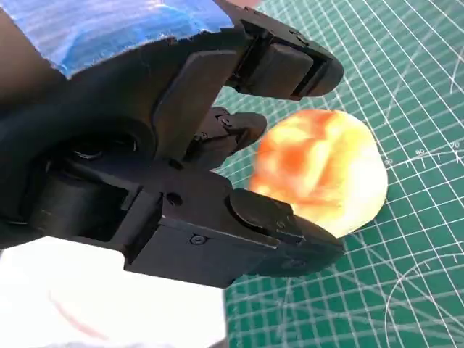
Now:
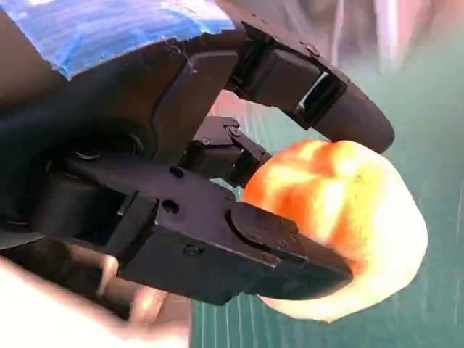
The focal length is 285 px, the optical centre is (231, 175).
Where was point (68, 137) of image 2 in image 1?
on the gripper
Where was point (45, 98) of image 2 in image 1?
on the gripper
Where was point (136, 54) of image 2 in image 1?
on the gripper
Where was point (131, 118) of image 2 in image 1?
on the gripper
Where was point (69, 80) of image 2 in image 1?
on the gripper
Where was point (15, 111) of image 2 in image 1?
on the gripper
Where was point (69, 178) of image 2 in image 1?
on the gripper
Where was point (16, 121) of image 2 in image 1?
on the gripper
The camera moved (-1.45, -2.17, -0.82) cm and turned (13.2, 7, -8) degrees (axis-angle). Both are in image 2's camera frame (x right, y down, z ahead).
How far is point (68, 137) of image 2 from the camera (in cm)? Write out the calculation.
Same point in image 1: it moves with the camera, so can't triangulate
Depth ≈ 5.7 cm
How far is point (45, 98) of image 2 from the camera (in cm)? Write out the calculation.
Same point in image 1: it moves with the camera, so can't triangulate
Depth ≈ 5.0 cm
